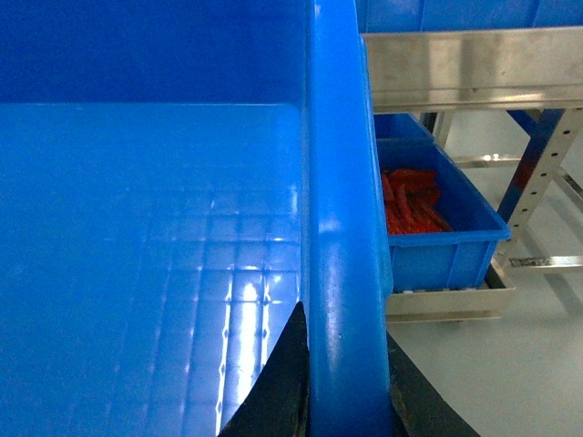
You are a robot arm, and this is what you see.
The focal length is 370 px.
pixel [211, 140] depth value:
29.1 centimeters
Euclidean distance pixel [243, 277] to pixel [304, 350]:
17.5 centimeters
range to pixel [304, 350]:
7.4 centimeters
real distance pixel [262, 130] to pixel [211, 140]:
4.1 centimeters
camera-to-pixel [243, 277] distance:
24.5 centimeters
